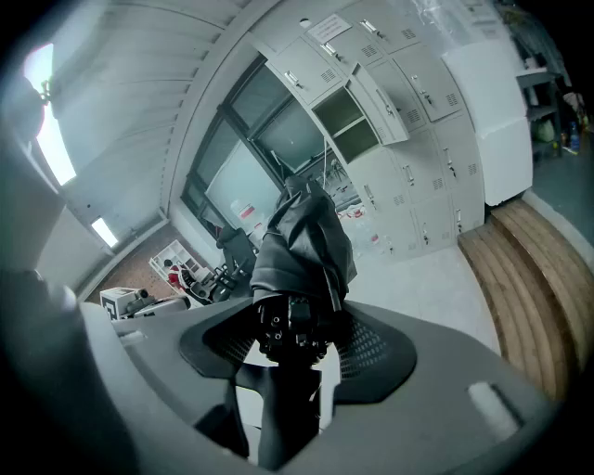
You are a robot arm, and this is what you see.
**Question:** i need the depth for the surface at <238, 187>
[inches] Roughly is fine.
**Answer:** 88 inches.

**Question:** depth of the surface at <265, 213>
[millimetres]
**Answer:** 2366 millimetres.

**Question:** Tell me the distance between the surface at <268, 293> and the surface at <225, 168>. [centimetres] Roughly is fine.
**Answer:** 262 centimetres.

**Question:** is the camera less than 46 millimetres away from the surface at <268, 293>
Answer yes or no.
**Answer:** No.

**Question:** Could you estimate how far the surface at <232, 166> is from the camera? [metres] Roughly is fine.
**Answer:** 2.03 metres.

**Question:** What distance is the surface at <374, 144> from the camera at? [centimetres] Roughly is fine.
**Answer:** 95 centimetres.

